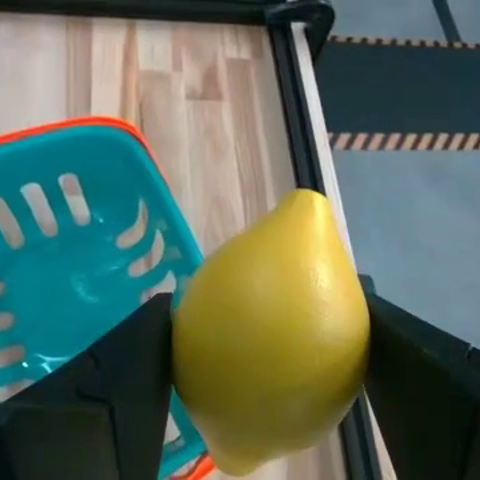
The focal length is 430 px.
### Could a parallel gripper set to 2.8 in close around the yellow toy lemon at pixel (268, 339)?
[A] Yes
[B] No
A

### Depth of the black rail at pixel (292, 120) from the viewer?
[A] 17 in
[B] 30 in
[C] 53 in
A

